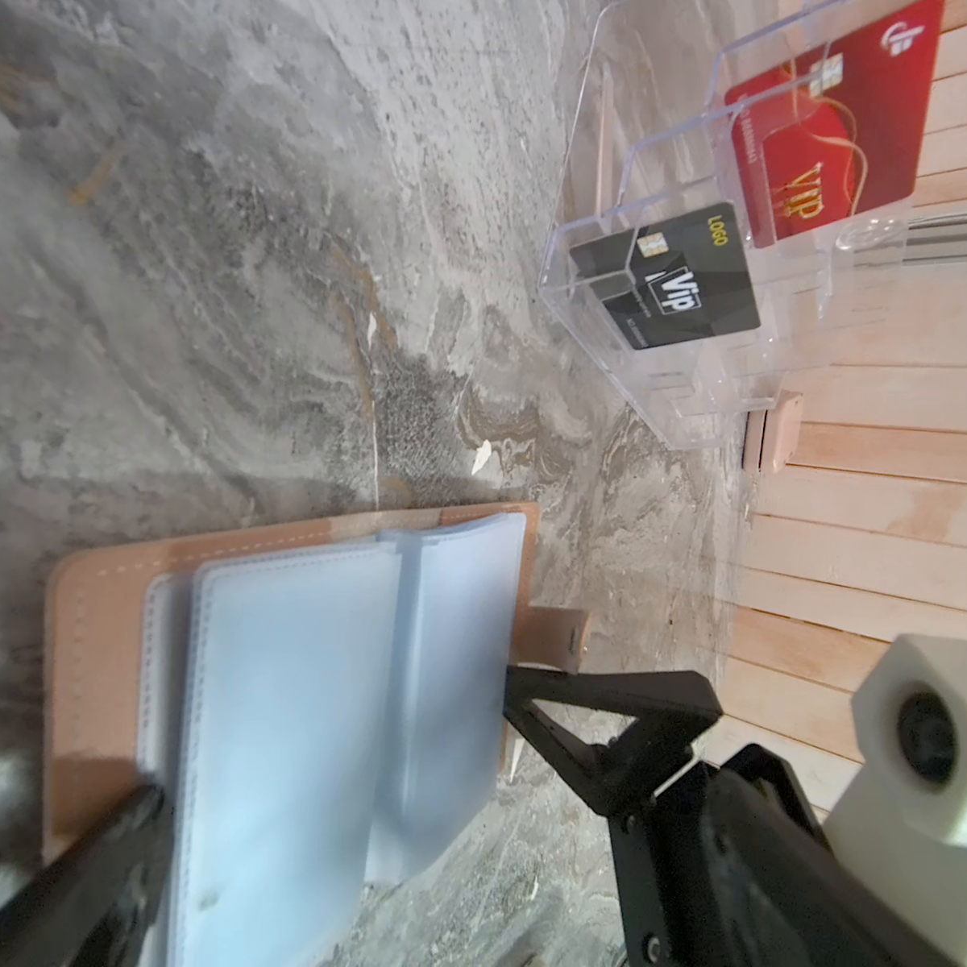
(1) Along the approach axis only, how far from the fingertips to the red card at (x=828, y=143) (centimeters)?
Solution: 15.5 cm ahead.
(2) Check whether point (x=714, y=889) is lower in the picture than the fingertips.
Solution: Yes.
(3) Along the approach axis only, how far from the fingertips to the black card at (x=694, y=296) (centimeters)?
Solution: 16.3 cm ahead.
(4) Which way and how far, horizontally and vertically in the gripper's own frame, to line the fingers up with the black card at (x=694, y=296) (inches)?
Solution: The gripper should go 4.0 in to the right and 2.2 in up.
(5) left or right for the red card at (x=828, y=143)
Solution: For the red card at (x=828, y=143), it's right.
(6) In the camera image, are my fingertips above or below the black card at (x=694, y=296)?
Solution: In the camera image, the fingertips are below the black card at (x=694, y=296).
